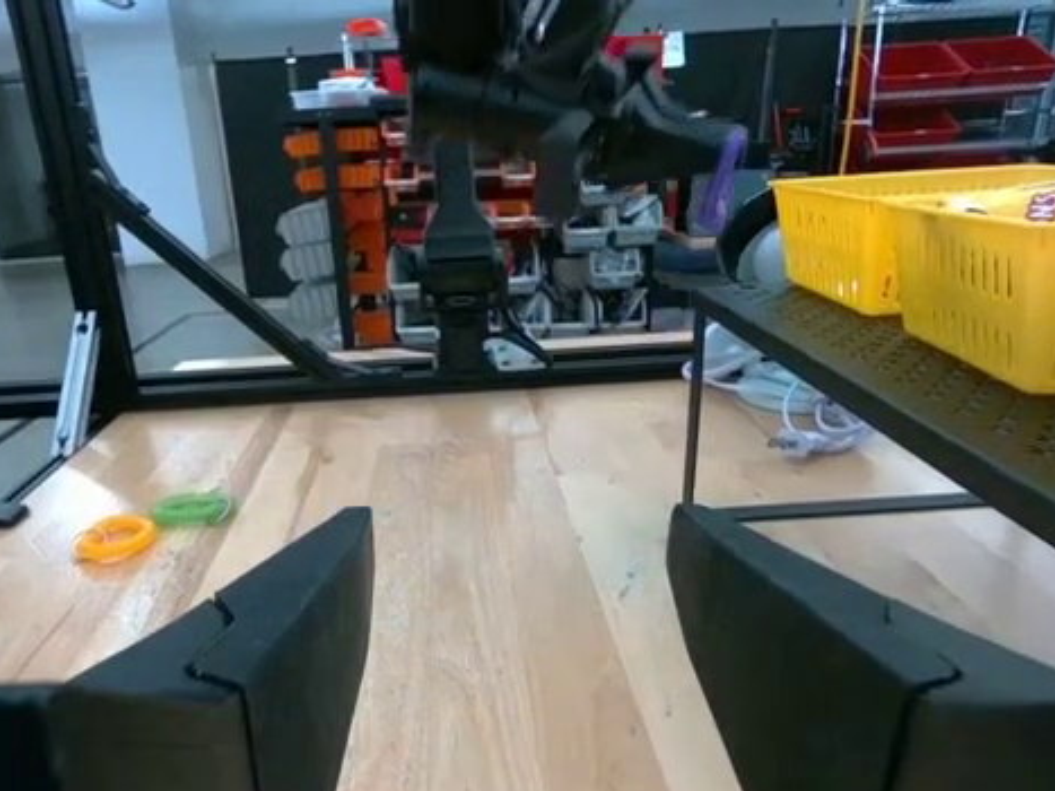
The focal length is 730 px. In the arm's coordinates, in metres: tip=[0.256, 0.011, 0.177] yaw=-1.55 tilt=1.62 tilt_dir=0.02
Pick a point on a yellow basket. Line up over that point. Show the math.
Yellow basket: pixel (1019, 290)
Where the gripper would land: below the picture
Error right in the picture: about 0.172 m
Error up in the picture: about 0.131 m
Picture right, in the arm's axes = (cos(yaw), sin(yaw)) = (cos(-1.55), sin(-1.55)) = (0.021, -1.000)
Picture up, in the arm's axes = (-sin(yaw), cos(yaw)) = (1.000, 0.021)
Move = error right * picture right + error up * picture up = 0.172 * (0.021, -1.000) + 0.131 * (1.000, 0.021) = (0.135, -0.169) m
New position = tip + move = (0.256, 0.011) + (0.135, -0.169) = (0.391, -0.158) m
Distance to move = sqrt(0.135^2 + (-0.169)^2) = 0.216 m
Already lined up (within 0.02 m)? 0.216 >= 0.02, so no
